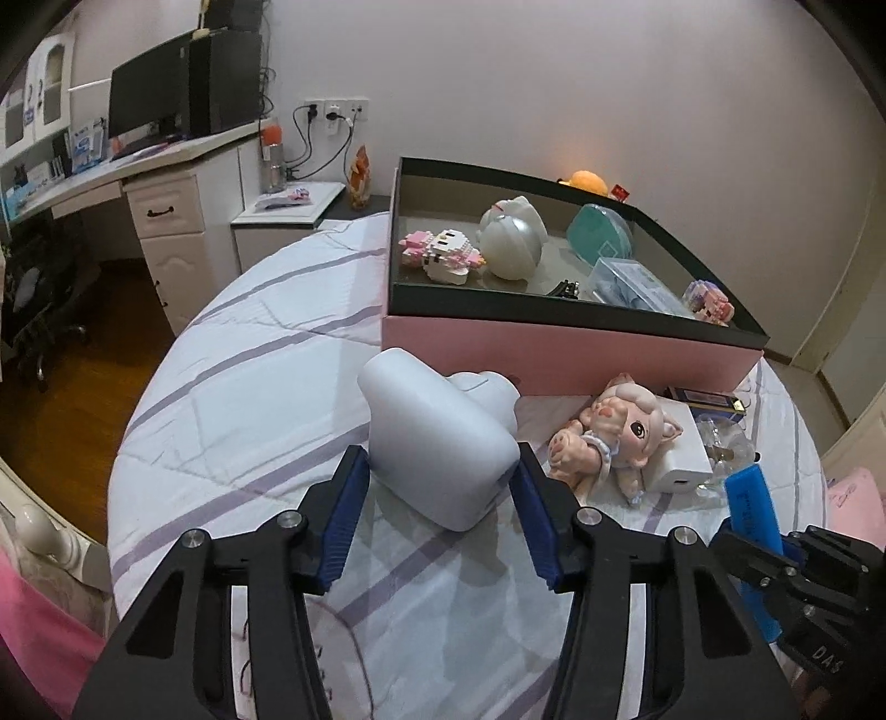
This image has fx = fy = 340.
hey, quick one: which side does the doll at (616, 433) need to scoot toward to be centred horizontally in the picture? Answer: left
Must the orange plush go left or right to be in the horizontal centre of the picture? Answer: left
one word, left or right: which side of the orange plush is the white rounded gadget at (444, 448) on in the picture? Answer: left
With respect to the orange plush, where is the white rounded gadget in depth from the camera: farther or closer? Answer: closer
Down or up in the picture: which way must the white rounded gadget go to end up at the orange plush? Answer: up
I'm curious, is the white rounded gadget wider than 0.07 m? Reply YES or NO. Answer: NO.
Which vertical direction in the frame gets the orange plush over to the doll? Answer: down
